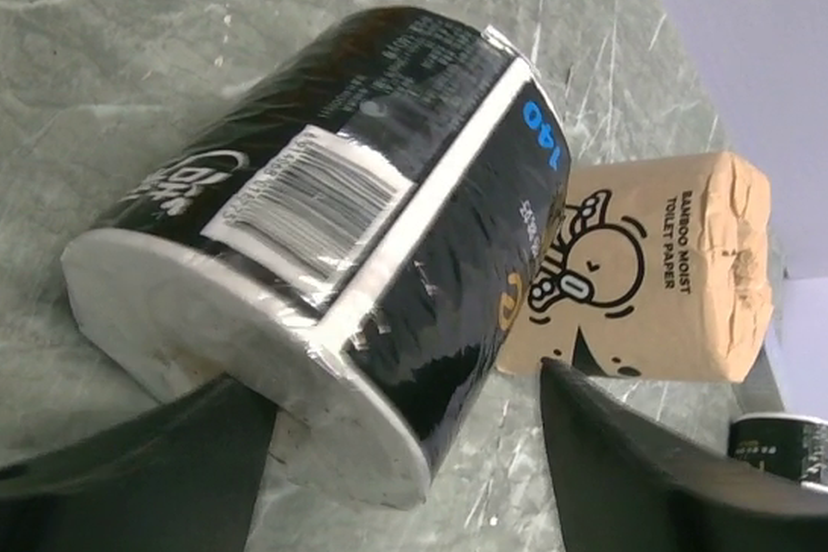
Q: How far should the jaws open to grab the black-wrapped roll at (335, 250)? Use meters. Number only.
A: 0.082
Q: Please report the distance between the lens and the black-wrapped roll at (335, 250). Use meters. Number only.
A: 0.110
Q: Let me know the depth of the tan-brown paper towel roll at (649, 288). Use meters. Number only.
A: 0.232
